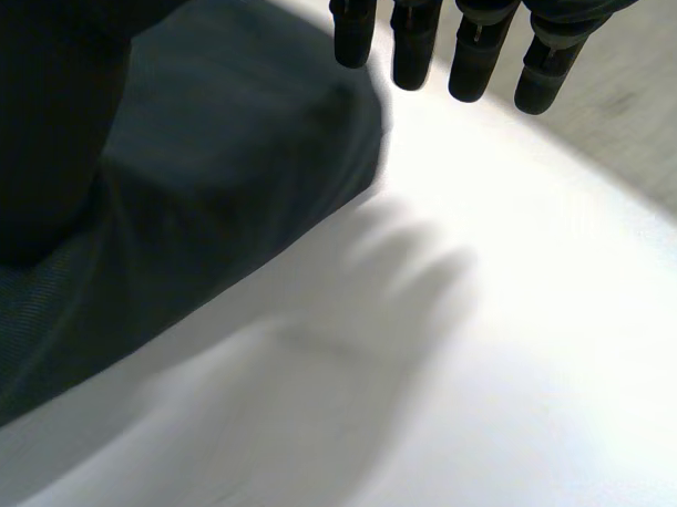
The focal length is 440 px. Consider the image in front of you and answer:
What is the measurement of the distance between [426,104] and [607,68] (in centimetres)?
24.3

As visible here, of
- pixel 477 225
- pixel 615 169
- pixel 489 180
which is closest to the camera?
pixel 477 225

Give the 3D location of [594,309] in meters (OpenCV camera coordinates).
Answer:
(0.154, 0.034, 0.264)

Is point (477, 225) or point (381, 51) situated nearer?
point (477, 225)

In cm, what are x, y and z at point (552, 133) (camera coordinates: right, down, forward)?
(27.2, -15.3, 55.3)

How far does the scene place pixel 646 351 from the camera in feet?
0.833

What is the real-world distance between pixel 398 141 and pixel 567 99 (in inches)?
12.97

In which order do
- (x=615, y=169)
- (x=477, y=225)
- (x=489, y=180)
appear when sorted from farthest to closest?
(x=615, y=169) > (x=489, y=180) > (x=477, y=225)

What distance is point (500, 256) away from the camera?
263 millimetres

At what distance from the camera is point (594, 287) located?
286mm

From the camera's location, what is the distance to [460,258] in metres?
0.243

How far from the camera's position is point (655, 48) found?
46.6 centimetres

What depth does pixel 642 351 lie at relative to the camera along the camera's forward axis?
0.825 feet

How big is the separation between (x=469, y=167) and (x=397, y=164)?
0.276ft

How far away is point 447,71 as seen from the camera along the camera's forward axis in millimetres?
587

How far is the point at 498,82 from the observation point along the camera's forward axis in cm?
57.5

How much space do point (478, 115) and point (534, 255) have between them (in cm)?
25.6

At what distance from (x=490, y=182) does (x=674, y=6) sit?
1.044 ft

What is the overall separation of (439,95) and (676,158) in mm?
273

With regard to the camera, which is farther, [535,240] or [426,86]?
[426,86]

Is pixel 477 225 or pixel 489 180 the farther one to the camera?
pixel 489 180

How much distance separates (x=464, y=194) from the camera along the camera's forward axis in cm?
30.6

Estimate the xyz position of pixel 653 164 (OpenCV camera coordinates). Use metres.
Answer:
(0.359, -0.102, 0.497)
